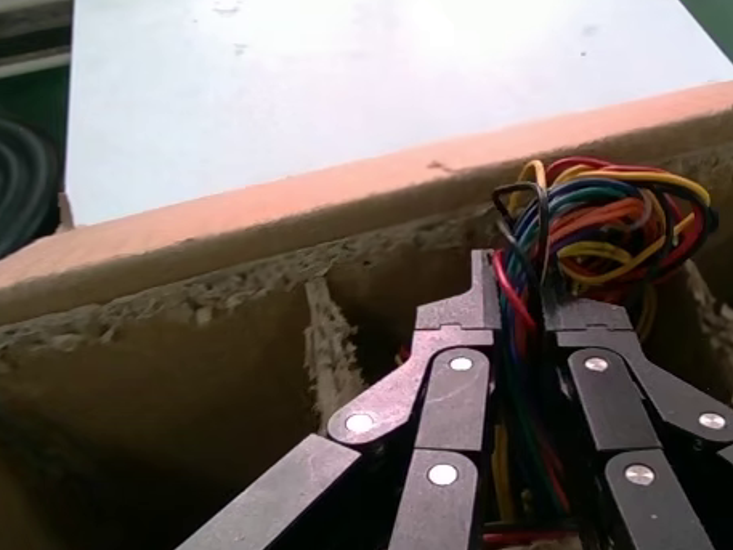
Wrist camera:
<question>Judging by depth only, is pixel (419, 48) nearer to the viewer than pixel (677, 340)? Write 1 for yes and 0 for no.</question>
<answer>0</answer>
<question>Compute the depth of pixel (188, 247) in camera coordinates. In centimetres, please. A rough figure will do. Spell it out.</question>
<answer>Eighteen centimetres</answer>
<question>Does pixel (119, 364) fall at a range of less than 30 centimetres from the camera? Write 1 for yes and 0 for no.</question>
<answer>1</answer>
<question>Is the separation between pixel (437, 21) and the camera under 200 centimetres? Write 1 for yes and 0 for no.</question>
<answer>1</answer>
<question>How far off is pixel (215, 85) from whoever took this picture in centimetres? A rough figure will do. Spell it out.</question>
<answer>Sixty-six centimetres</answer>
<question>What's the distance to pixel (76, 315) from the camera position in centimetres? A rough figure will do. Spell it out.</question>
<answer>Nineteen centimetres</answer>
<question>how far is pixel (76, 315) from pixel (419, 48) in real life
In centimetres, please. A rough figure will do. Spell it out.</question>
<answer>Fifty-four centimetres</answer>
